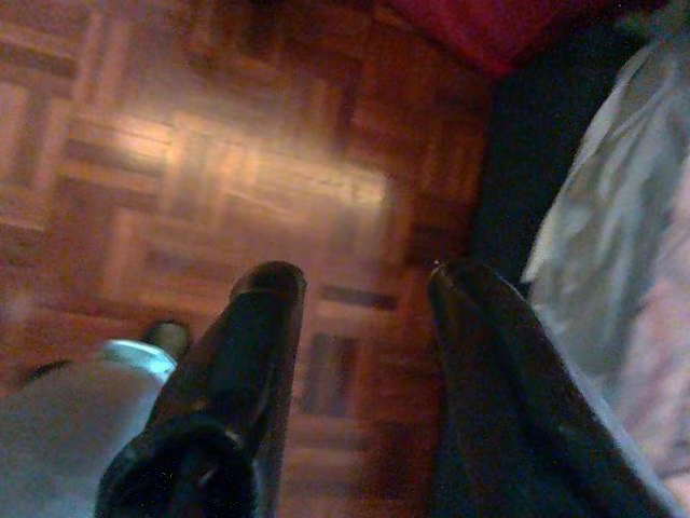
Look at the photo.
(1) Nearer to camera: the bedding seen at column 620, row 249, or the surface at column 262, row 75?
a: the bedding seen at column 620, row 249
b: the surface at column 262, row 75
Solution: a
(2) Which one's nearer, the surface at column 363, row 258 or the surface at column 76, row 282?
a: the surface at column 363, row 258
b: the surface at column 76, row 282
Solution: b
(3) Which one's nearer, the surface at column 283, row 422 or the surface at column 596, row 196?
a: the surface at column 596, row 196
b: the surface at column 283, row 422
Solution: b
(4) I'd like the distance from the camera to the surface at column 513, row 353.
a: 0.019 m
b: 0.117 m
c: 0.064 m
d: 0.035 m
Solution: c
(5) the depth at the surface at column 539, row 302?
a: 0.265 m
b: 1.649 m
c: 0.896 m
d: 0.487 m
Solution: d
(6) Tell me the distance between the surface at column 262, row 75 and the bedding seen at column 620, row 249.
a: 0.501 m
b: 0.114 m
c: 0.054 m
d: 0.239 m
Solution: a
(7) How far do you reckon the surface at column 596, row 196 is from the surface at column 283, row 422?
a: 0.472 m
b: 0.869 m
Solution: a
